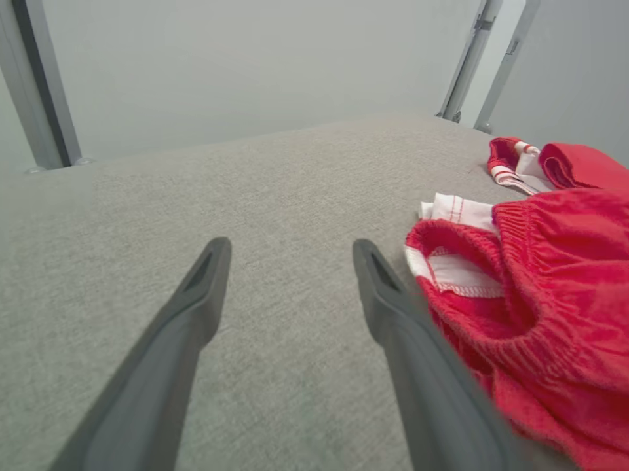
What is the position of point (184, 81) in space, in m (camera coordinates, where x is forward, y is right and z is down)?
(0.533, -0.223, -0.265)

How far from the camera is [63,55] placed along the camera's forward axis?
0.413m

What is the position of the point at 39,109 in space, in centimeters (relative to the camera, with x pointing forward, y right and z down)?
(43.8, -40.3, -18.5)

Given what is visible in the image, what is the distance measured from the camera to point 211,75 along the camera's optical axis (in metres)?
0.555

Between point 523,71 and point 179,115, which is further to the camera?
point 523,71

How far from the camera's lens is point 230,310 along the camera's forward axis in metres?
0.158

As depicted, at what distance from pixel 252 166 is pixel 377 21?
640mm

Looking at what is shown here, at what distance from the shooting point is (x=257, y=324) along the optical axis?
6.07 inches

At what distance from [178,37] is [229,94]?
0.421ft

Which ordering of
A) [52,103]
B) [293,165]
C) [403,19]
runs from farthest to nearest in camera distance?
[403,19], [52,103], [293,165]

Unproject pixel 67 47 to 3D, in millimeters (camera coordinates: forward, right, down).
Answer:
(411, -342, -261)

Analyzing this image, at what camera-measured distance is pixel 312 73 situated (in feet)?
2.242

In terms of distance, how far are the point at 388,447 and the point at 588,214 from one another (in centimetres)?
17.2

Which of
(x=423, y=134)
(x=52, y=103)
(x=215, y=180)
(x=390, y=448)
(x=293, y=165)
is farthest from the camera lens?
(x=52, y=103)

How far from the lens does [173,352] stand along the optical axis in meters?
0.068

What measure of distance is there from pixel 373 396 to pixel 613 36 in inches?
42.62

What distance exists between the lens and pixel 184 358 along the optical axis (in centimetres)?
7.0

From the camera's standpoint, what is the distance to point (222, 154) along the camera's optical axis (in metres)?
0.285

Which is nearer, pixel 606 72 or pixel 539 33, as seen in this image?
pixel 606 72

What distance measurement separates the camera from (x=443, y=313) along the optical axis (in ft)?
0.517

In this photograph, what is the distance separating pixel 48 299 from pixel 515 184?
36.0cm

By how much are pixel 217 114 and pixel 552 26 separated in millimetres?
949

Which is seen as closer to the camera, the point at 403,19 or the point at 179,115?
the point at 179,115
